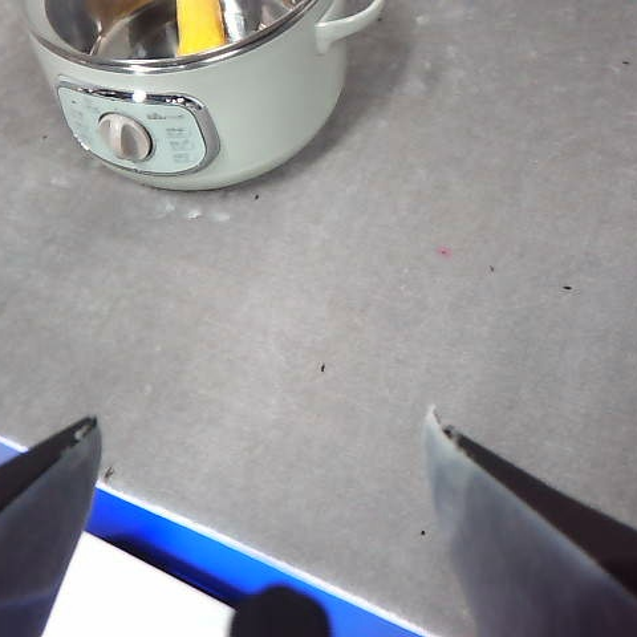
**Fill the blank with right or left so the sentence is correct for the camera view: 'The gripper is not to the ___ of the handle.'**
right

**From the wrist camera's view, which side of the handle faces toward the gripper: right or left?**
left

